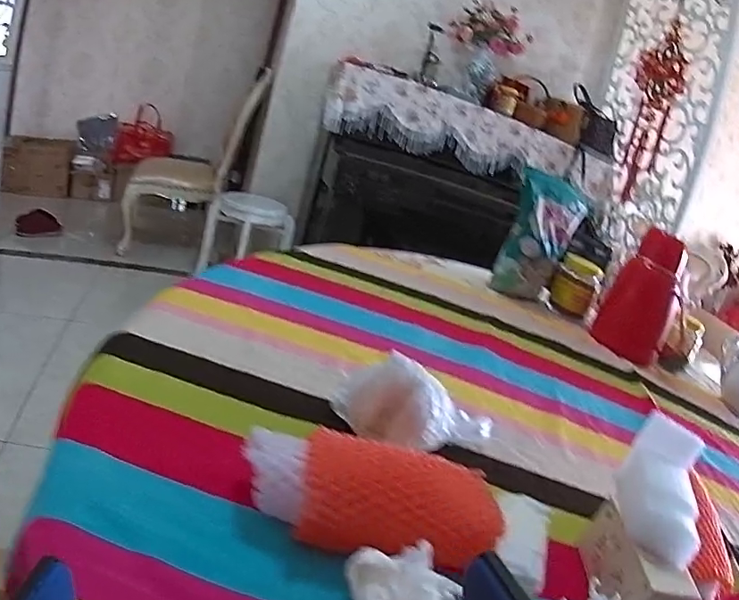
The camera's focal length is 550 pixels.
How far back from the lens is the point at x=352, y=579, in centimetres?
25cm.
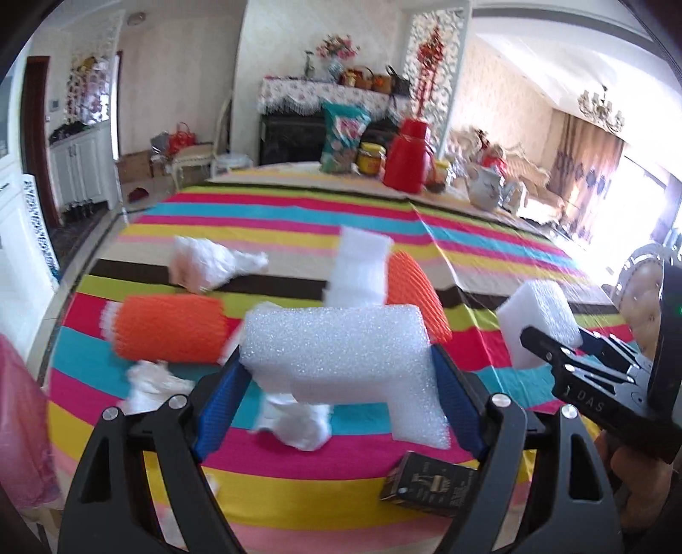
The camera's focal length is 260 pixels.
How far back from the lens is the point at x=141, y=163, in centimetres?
262cm.
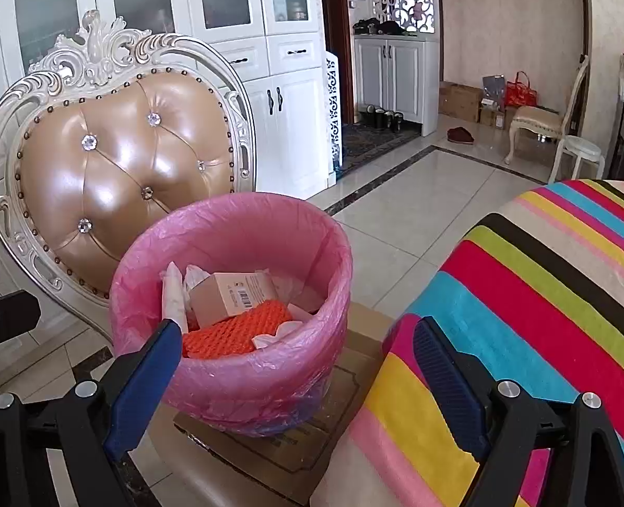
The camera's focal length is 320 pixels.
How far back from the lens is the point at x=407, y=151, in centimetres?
255cm.
